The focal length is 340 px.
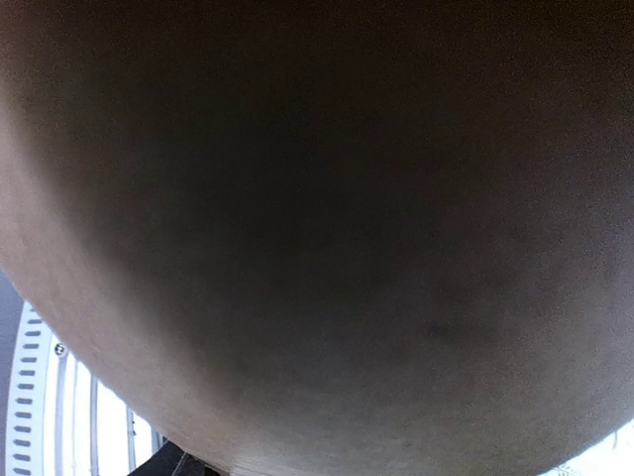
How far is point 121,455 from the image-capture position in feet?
0.521

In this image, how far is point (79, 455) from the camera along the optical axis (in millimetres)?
151

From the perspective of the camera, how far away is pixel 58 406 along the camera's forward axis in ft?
0.549

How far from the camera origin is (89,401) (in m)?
0.176

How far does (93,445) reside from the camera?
0.518 feet

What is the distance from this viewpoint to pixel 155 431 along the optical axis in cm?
17.5
